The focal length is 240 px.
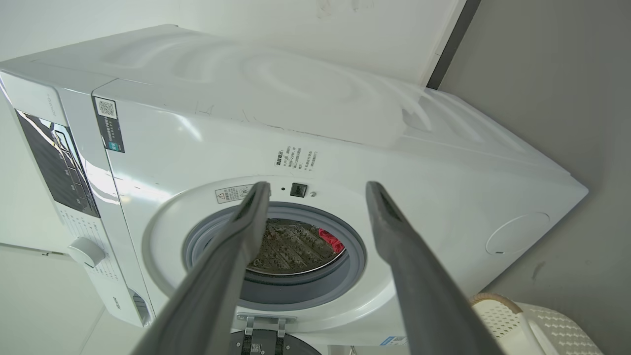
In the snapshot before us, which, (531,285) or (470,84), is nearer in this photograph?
(531,285)

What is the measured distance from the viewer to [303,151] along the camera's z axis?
0.296 meters

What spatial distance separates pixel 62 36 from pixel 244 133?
938 millimetres

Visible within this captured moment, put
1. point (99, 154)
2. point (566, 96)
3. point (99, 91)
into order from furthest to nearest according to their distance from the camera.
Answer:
point (566, 96) → point (99, 154) → point (99, 91)

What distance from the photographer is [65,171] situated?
0.311 metres

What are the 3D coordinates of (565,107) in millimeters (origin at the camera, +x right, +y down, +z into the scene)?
(484, -131, 441)

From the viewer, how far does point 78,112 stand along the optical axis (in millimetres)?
257

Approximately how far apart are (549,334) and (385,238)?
0.428m

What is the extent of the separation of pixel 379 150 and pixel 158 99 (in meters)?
0.261

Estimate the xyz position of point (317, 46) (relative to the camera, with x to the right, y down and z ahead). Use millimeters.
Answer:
(13, -418, 778)

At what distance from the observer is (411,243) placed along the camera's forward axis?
3.09 inches

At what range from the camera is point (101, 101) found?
250 millimetres

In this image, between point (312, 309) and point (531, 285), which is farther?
point (312, 309)

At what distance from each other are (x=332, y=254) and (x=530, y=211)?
0.417 m

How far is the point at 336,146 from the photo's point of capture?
0.293m

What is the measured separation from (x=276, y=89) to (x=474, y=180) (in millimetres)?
325

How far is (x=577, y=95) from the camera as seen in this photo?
42.1 centimetres

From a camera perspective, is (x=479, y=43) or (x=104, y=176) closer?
(x=104, y=176)

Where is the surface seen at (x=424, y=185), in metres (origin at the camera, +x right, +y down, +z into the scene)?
(0.154, 0.013, 0.335)

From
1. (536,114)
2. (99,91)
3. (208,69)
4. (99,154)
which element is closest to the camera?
(99,91)

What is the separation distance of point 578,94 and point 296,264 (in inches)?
27.73

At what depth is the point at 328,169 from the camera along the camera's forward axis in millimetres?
312

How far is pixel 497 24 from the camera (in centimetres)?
62.4
